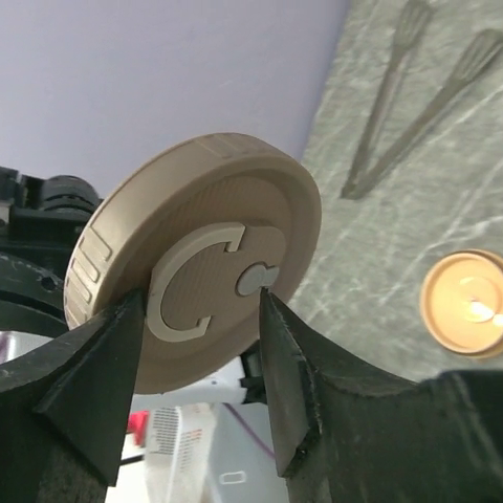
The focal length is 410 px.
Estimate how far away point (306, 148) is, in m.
0.773
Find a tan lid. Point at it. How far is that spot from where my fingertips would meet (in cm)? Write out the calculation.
Where the fingertips would meet: pixel (200, 300), depth ~ 14.9 cm
Tan lid: pixel (474, 299), depth ~ 42.5 cm
Ahead = object depth - fingertip depth = 42.5 - 14.9 = 27.6 cm
Right of the fingertips ~ 27.5 cm
Down from the fingertips ~ 3.4 cm
Distance = sqrt(ahead**2 + right**2 + down**2) = sqrt(27.6**2 + 27.5**2 + 3.4**2) = 39.1 cm
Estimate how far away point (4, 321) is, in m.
0.226
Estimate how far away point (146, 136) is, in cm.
71.6
